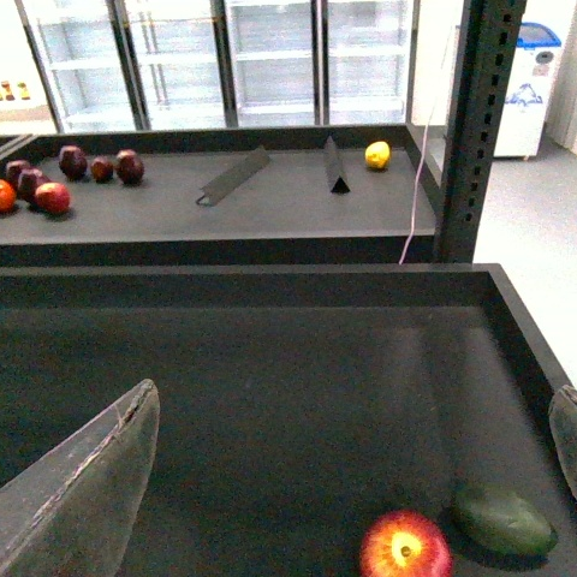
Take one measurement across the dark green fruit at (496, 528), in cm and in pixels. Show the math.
Physical span ≈ 6.0 cm
Edge pixels: (483, 547), (519, 497)
Span in the image = √((519 − 483)² + (547 − 497)²) = 62 px
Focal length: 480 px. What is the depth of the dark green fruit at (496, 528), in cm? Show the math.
Depth = focal length × physical span / span in the image = 480 × 6.0 / 62 = 46.5 cm
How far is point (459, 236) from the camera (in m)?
0.78
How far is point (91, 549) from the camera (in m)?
0.08
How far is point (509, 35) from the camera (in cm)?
60.6
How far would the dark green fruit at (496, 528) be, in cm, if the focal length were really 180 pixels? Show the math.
Depth = focal length × physical span / span in the image = 180 × 6.0 / 62 = 17.4 cm
